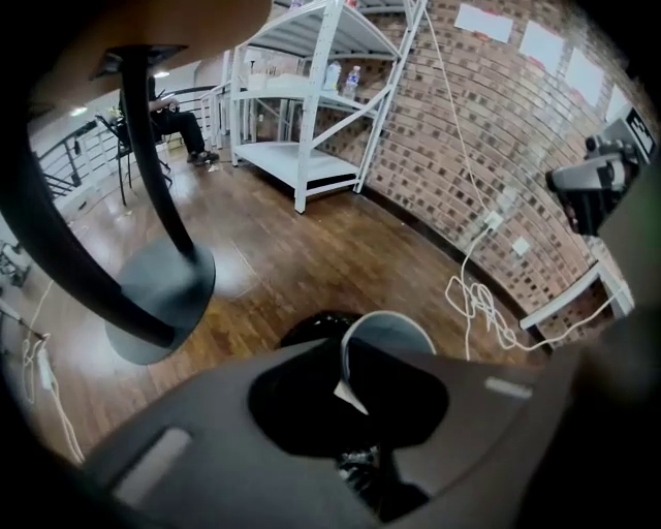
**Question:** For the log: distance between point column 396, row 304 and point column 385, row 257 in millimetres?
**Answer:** 239 mm

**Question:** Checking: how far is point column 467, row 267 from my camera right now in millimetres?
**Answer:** 818 mm

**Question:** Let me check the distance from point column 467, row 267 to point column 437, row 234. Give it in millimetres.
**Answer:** 291 mm

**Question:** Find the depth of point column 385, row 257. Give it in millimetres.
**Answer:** 720 mm

